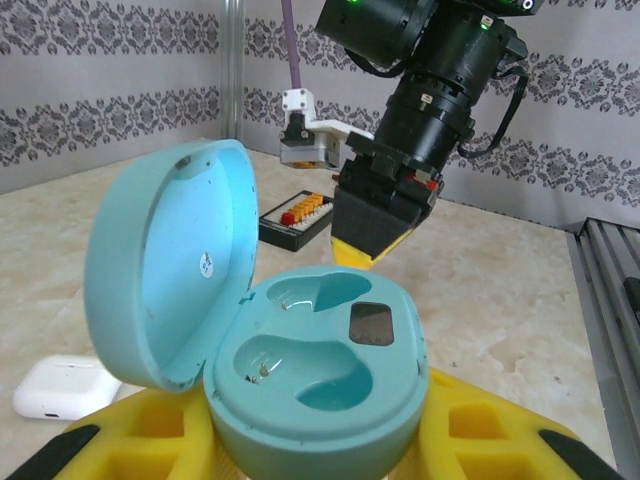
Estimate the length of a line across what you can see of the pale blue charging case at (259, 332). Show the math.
Physical size ≈ 6.0 cm
Edge pixels: (106, 195), (399, 458)
Apparent size = sqrt((399 - 106)^2 + (458 - 195)^2) = 394 px
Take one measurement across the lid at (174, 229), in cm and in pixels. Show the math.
Physical size ≈ 4.0 cm
Edge pixels: (152, 386), (187, 144)
Apparent size = sqrt((187 - 152)^2 + (386 - 144)^2) = 245 px
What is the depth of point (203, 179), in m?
0.084
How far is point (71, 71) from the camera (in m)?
0.557
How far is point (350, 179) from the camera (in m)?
0.276
